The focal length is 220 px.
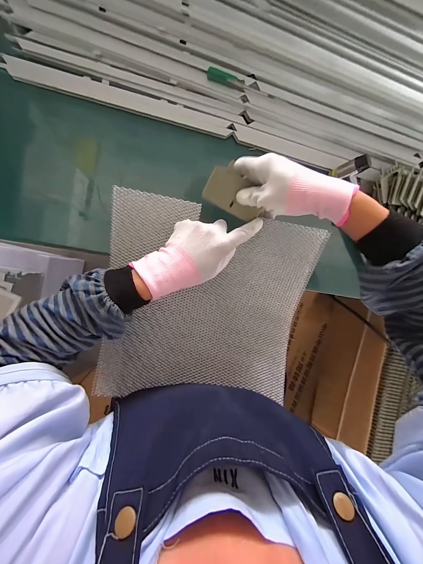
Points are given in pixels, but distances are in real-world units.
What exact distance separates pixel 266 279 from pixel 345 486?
26.0 centimetres

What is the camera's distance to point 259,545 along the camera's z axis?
0.516 feet

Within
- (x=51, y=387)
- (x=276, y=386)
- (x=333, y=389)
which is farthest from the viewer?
(x=333, y=389)

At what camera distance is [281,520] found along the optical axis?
0.167 meters

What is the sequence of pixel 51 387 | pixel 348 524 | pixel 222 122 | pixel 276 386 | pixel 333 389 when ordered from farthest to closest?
pixel 333 389 → pixel 276 386 → pixel 222 122 → pixel 51 387 → pixel 348 524

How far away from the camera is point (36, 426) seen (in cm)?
19.7

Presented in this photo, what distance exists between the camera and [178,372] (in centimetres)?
38.3

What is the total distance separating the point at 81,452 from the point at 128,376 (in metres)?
0.157

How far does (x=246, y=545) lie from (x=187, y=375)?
23.6 centimetres

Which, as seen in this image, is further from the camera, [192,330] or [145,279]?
[192,330]

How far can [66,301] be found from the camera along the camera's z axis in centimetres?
26.0

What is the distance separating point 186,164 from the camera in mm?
407

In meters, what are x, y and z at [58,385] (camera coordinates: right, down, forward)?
(-0.162, 0.109, 0.235)

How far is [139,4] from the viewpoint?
0.303m

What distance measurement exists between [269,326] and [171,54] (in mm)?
449

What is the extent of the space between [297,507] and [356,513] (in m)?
0.046

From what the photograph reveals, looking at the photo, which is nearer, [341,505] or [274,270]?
[341,505]

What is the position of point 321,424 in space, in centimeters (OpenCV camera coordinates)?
(26.3, 34.2, 53.1)

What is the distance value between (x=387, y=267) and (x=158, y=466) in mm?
295

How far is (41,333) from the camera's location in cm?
24.3

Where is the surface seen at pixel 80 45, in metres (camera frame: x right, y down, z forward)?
(-0.184, -0.331, 0.311)

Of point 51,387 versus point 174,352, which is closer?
point 51,387

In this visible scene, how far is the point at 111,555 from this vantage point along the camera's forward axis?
0.475ft
